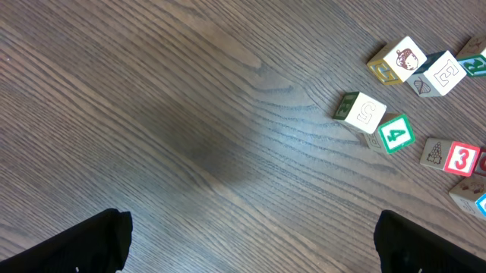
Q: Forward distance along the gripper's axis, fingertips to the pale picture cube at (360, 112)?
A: 0.142 m
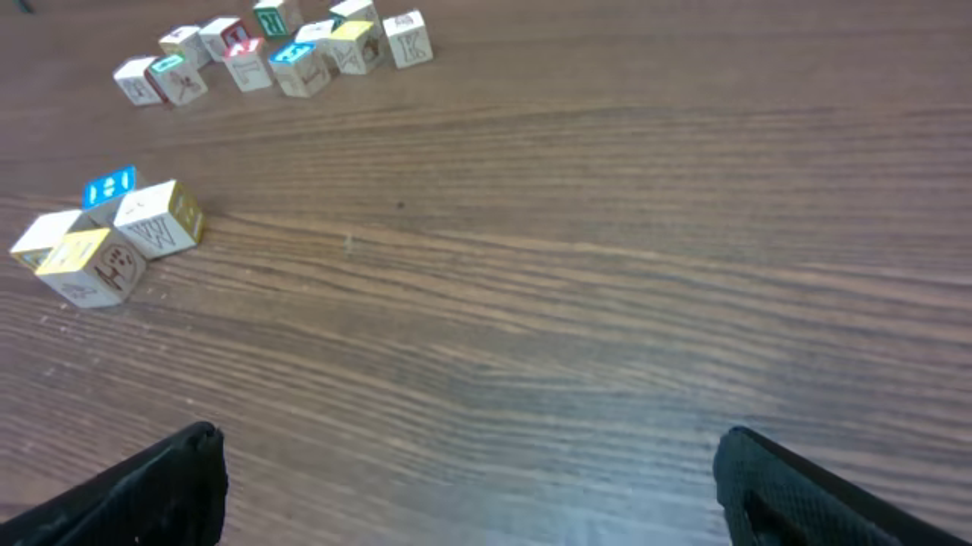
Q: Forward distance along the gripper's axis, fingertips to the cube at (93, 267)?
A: 0.159 m
